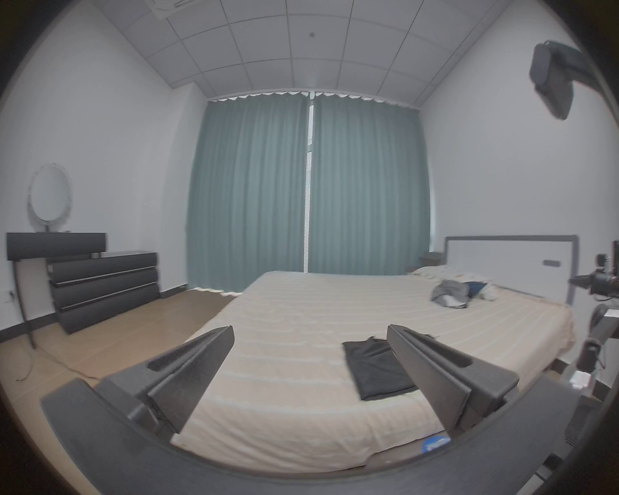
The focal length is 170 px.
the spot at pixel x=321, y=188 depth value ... 6.3 feet
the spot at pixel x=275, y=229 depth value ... 6.4 feet
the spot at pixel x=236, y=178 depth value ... 6.4 feet
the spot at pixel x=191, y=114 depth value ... 5.3 feet
